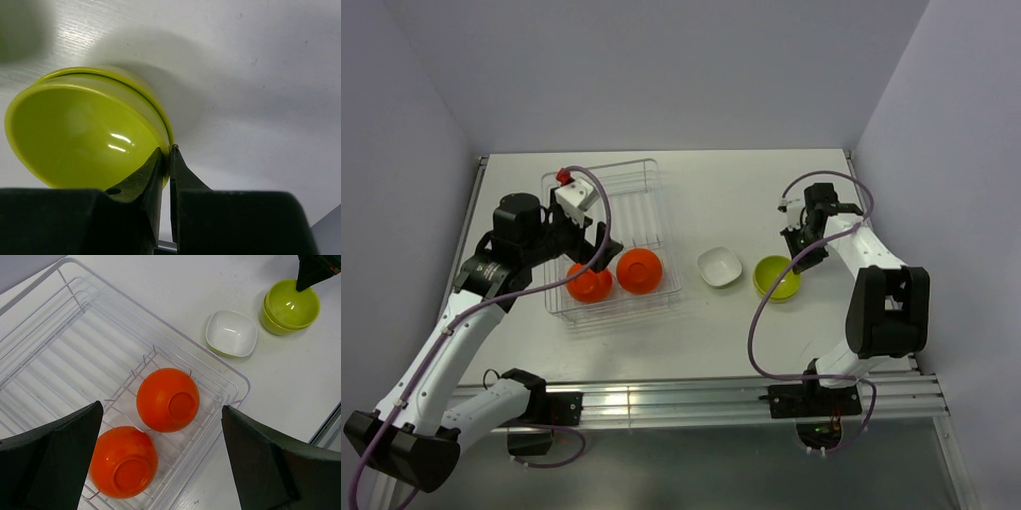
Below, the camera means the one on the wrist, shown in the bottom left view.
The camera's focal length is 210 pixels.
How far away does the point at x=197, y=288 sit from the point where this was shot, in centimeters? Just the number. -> 50.7
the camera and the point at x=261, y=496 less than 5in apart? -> Yes
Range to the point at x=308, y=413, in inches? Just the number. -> 16.8
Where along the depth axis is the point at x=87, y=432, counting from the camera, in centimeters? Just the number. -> 12.6
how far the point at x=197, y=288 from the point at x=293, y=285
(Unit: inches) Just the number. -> 8.3
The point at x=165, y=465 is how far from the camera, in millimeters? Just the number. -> 385
